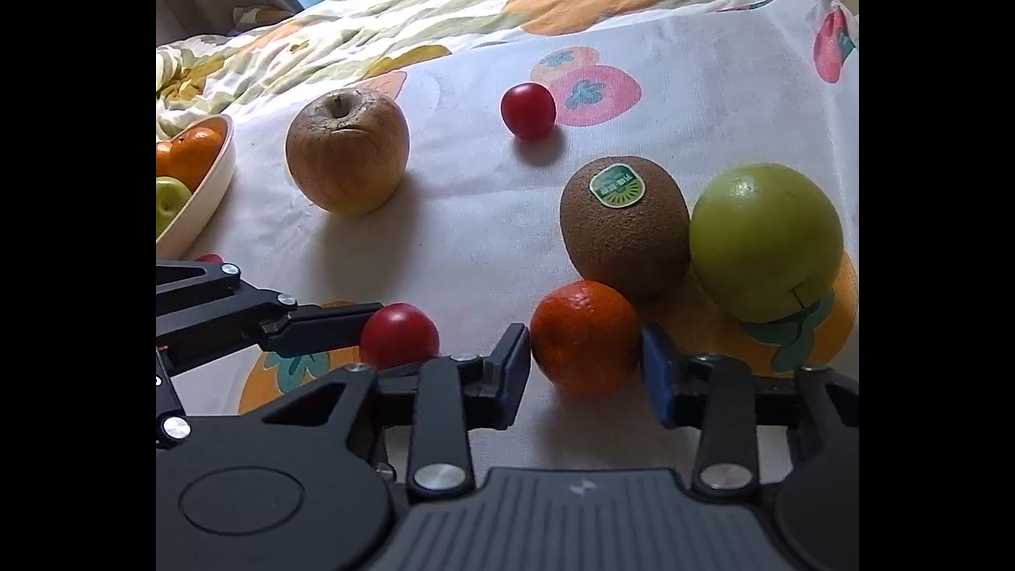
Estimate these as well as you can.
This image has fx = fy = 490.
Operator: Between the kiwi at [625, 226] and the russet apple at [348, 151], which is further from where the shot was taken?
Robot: the russet apple
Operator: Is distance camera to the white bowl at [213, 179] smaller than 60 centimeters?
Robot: yes
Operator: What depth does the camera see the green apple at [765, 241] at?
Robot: 13.3 centimeters
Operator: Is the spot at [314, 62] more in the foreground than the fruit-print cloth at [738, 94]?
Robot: no
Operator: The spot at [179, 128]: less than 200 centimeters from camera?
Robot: yes
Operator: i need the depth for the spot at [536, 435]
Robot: 16.8 centimeters
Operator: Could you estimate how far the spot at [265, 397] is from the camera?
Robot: 21.6 centimeters
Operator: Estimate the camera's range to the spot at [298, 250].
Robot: 27.2 centimeters
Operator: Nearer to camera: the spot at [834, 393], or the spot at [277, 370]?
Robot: the spot at [834, 393]
